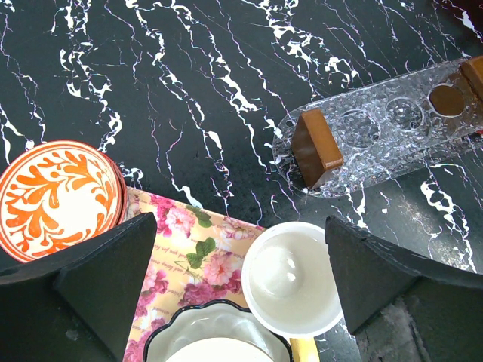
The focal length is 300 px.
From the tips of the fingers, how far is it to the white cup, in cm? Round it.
16 cm
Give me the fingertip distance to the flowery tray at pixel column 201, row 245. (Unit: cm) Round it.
18 cm
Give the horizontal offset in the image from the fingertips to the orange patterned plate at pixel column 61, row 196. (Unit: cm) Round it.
19 cm left
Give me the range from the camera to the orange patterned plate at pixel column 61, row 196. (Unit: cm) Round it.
30 cm
